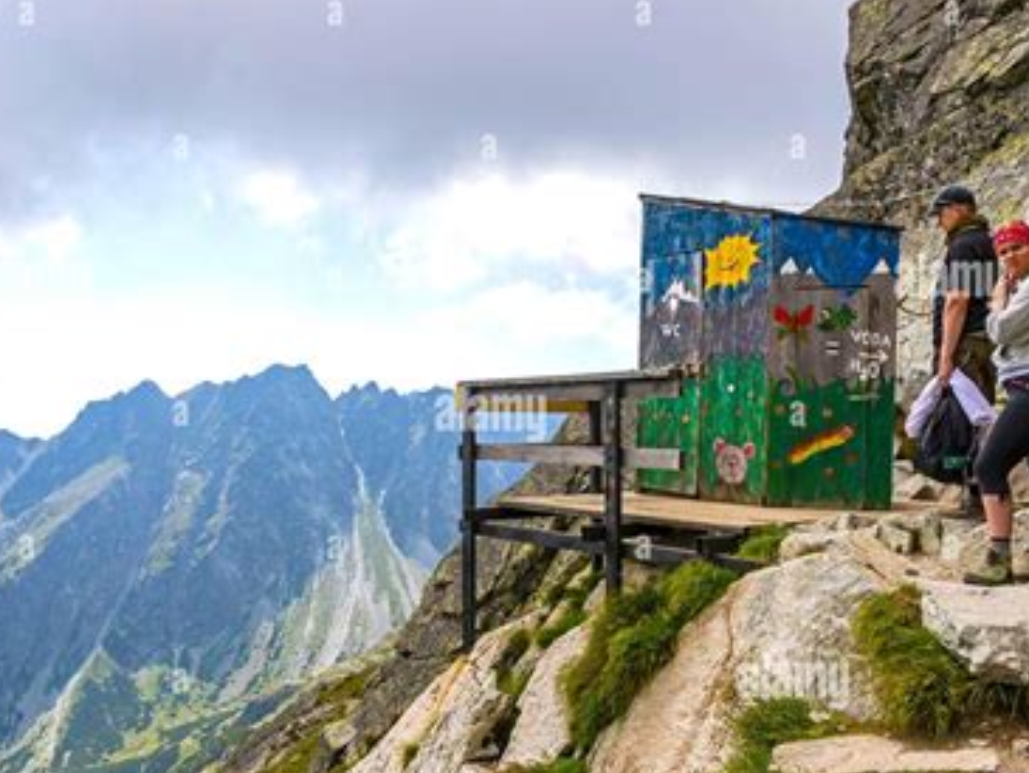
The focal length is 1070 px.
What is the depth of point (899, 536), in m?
9.31
